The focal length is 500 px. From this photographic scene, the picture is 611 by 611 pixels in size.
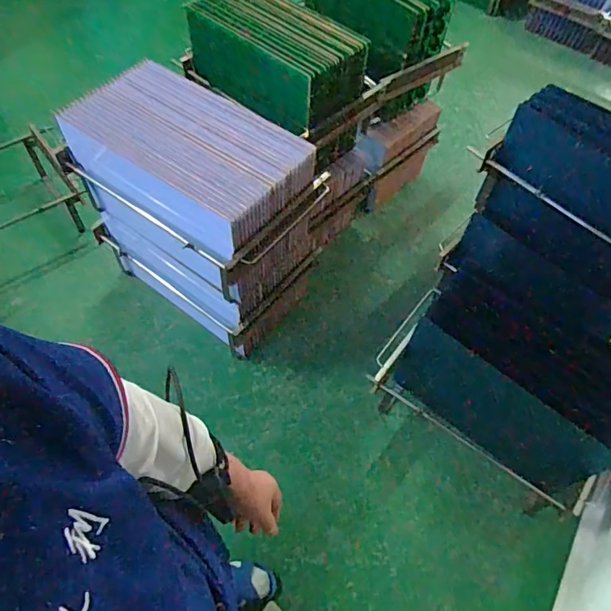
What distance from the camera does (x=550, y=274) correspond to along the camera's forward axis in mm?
1506

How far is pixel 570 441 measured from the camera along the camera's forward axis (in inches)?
57.42

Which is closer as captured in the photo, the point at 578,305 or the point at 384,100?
the point at 578,305

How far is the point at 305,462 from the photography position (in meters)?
1.54

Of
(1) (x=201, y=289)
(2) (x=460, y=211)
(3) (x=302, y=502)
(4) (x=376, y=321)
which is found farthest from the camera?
(2) (x=460, y=211)

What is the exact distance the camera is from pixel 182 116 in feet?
4.37

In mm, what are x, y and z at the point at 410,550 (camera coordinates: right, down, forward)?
(295, 687, 1411)

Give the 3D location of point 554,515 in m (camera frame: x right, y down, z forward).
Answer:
(0.680, 0.572, 1.373)

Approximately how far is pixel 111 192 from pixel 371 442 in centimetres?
109.2

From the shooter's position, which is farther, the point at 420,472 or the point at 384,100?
the point at 384,100

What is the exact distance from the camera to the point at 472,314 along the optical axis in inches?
65.01

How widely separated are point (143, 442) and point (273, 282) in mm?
1105

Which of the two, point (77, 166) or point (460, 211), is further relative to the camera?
point (460, 211)

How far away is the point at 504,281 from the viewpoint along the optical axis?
160.4 cm

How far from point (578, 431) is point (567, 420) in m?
0.04

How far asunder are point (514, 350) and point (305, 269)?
712 millimetres

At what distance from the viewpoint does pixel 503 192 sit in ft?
5.07

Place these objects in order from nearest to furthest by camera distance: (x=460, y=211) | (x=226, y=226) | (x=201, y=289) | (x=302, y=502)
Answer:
(x=226, y=226)
(x=302, y=502)
(x=201, y=289)
(x=460, y=211)

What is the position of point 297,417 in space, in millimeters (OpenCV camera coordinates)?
(-27, 361, 1624)

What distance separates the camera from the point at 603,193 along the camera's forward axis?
1349mm

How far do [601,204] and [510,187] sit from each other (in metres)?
0.26

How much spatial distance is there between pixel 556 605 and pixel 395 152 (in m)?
1.54

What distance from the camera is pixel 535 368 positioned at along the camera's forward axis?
1.56 metres
